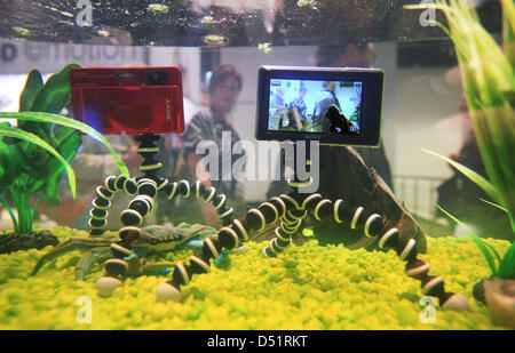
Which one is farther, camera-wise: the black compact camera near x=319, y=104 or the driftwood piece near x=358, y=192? My answer is the driftwood piece.
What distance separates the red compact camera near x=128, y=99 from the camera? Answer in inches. About 10.6 inches from the camera.
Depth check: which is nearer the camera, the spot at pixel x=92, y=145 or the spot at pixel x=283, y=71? Closer: the spot at pixel x=283, y=71
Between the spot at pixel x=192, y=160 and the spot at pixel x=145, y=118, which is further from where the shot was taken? The spot at pixel x=192, y=160 is the more distant one.
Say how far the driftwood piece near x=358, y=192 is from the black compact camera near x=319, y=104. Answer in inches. They're about 4.7 inches apart.
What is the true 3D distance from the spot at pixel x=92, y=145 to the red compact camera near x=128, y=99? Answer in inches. About 5.4 inches, straight-line.
